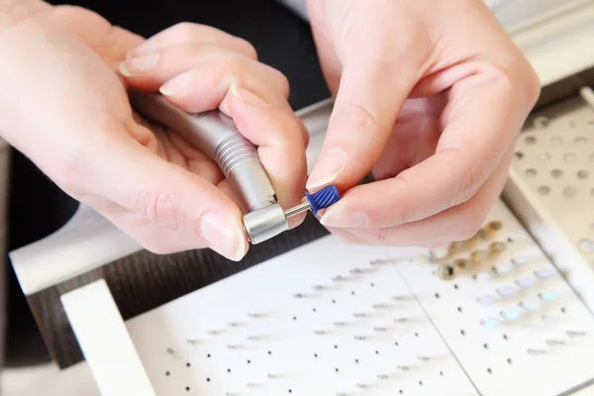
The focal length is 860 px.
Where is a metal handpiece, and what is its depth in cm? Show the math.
Position in the image: (233, 164)
Endpoints: (134, 91), (314, 214)
Size in pixels = √((314 - 134)² + (214 - 91)²) = 218 px
True size ≈ 7.0 cm
Depth = focal length · true size / size in pixels = 860 · 7.0 / 218 = 27.6 cm
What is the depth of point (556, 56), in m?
0.33
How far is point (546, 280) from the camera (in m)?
0.30
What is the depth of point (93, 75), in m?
0.29
